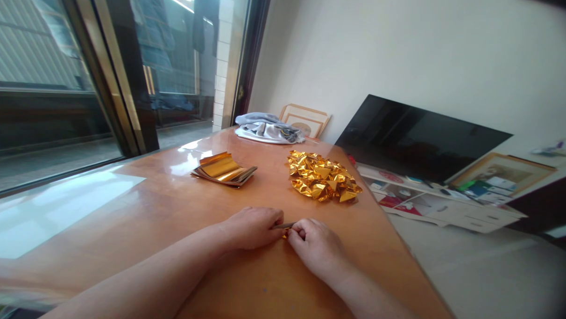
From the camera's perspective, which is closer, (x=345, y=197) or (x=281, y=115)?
(x=345, y=197)

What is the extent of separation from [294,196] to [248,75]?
1301mm

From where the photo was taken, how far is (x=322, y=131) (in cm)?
156.0

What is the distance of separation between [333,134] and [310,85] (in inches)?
24.95

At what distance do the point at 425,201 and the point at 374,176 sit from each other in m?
0.851

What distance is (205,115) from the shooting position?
1.861 metres

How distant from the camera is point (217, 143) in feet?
5.445

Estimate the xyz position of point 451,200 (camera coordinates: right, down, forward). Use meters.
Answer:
(1.858, 0.604, 1.583)

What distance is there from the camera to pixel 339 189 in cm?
49.8

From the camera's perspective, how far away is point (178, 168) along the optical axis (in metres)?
0.453

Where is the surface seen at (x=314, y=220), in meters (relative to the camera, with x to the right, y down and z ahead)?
(0.067, 0.174, 0.309)

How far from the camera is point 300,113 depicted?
1.558 metres

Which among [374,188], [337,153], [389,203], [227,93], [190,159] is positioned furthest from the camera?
[389,203]

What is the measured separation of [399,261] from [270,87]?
67.45 inches

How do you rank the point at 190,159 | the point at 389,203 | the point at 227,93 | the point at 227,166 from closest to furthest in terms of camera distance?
the point at 227,166, the point at 190,159, the point at 227,93, the point at 389,203

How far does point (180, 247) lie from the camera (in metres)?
0.184

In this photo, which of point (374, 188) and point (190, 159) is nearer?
point (190, 159)

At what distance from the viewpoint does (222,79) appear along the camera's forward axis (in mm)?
1248

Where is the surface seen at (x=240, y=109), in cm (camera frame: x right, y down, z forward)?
(-37.7, -58.9, 136.3)

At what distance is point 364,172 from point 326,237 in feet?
4.598

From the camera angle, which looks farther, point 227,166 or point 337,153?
point 337,153

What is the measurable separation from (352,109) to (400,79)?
40.0cm

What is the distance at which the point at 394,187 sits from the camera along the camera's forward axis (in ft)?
6.033
